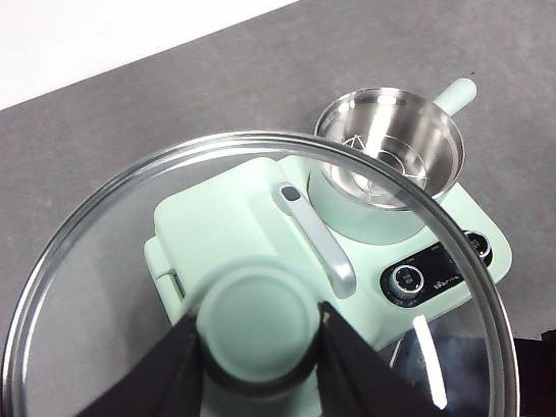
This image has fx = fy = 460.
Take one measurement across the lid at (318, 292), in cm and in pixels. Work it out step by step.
Real size ≈ 15.5 cm
Edges: (22, 292), (495, 292)
Apparent size = 495 - 22 = 473 px
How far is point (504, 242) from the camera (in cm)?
52.8
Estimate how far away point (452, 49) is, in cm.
75.9
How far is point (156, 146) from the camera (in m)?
0.67
